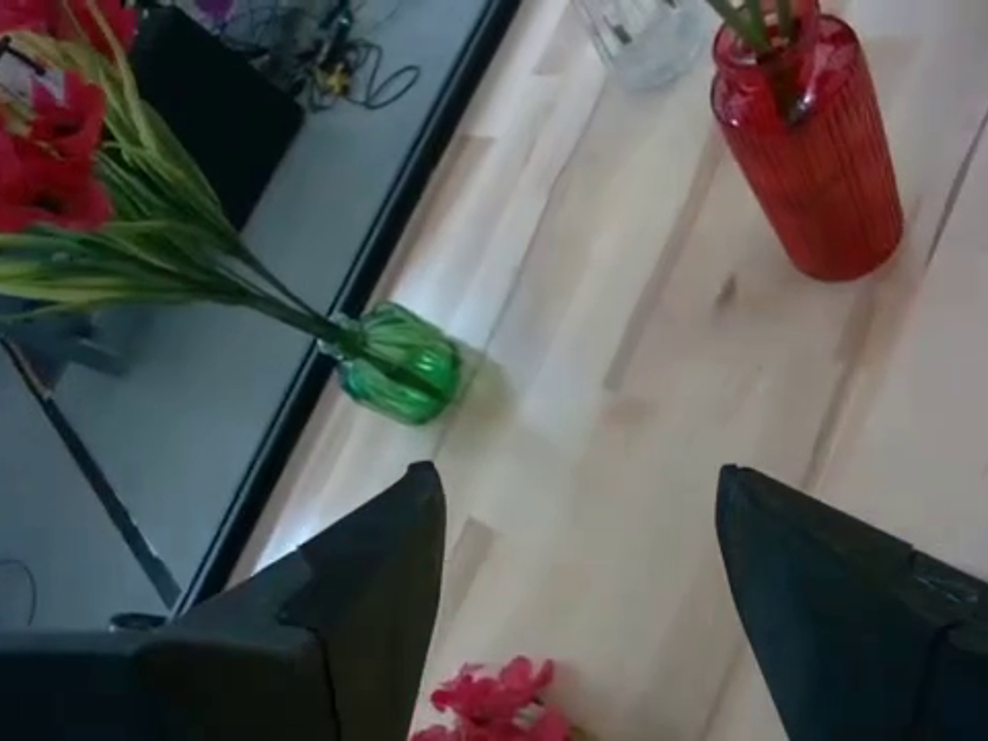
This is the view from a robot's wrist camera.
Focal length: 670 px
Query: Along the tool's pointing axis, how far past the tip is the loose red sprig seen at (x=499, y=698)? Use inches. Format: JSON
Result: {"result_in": 5.4}
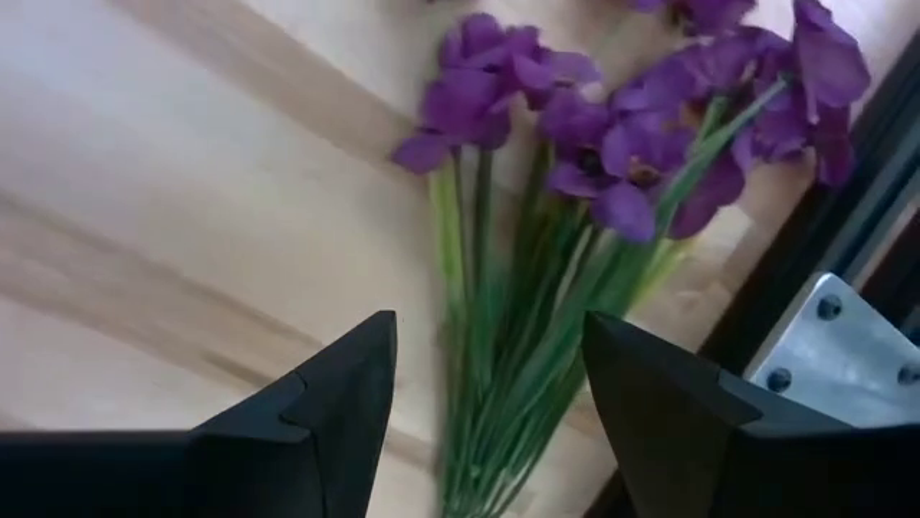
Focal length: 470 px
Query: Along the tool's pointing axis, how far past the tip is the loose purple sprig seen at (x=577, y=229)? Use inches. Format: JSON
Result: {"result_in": 1.7}
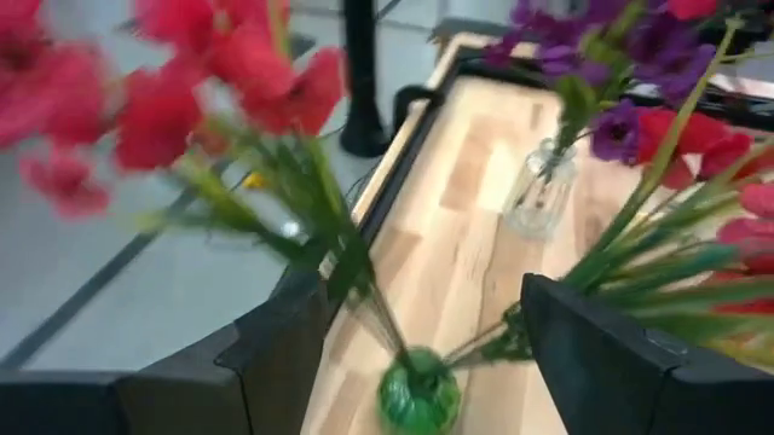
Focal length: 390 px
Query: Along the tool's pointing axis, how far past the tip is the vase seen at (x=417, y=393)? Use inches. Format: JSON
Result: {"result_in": 4.9}
